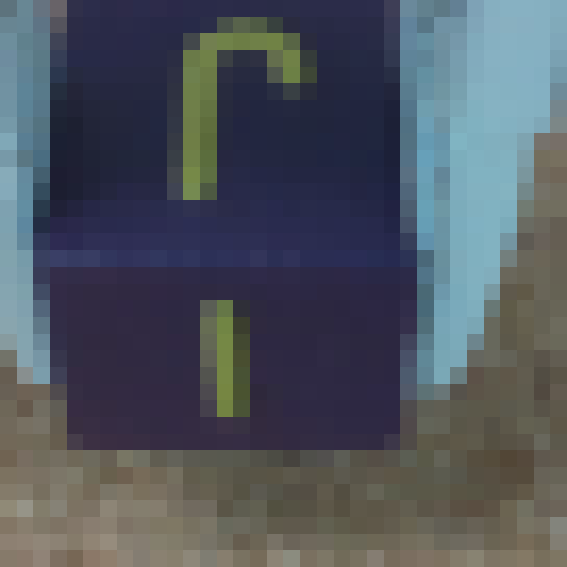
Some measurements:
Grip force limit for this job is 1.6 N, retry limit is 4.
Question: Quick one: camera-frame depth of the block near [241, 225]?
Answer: Approx. 7 inches

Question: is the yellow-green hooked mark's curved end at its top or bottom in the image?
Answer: at the top

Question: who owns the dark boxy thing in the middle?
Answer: Can't tell who owns it from a photo.

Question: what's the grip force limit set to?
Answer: The grip force limit is 1.6 N.

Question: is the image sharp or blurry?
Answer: It's quite blurry, with soft edges throughout.

